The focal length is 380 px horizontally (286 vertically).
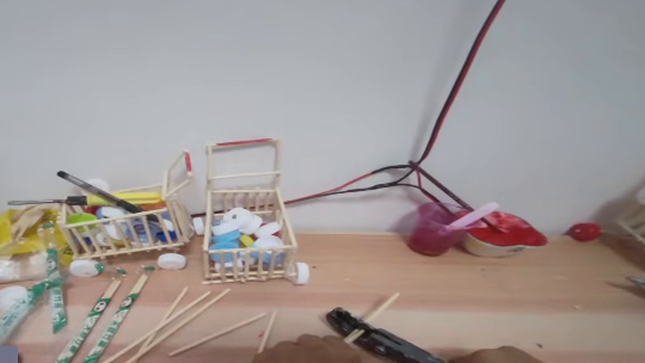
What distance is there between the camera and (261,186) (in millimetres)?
460

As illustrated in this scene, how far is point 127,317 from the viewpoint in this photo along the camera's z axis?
0.318 m

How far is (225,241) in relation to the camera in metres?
0.398

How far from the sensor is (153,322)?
1.045 ft

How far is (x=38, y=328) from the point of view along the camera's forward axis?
0.282 meters

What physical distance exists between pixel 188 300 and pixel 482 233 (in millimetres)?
390

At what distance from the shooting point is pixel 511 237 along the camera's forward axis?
54.8 cm

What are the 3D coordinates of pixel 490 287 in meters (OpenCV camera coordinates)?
(0.186, 0.165, 0.479)

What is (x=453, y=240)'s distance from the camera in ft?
1.707

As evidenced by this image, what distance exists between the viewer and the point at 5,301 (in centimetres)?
29.8

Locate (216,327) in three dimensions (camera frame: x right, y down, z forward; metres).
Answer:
(-0.099, 0.186, 0.331)

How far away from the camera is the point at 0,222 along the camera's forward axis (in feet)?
1.180

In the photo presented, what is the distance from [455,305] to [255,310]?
215mm

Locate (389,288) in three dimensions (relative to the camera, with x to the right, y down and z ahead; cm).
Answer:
(7.3, 16.2, 44.1)
